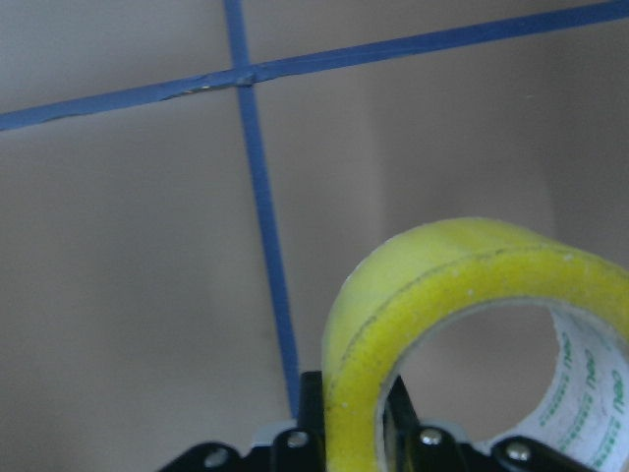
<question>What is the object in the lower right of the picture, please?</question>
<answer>A roll of tape</answer>
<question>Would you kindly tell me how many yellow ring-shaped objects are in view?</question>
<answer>There is one yellow ring-shaped object in view.</answer>
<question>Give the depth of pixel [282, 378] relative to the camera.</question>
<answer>26.5 cm</answer>
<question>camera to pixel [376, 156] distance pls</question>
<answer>25.1 cm</answer>
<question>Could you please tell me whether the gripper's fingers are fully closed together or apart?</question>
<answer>Apart, with a rim between them</answer>
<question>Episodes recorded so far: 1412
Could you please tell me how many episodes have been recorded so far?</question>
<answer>1412 episodes</answer>
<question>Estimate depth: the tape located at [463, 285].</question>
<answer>13.0 cm</answer>
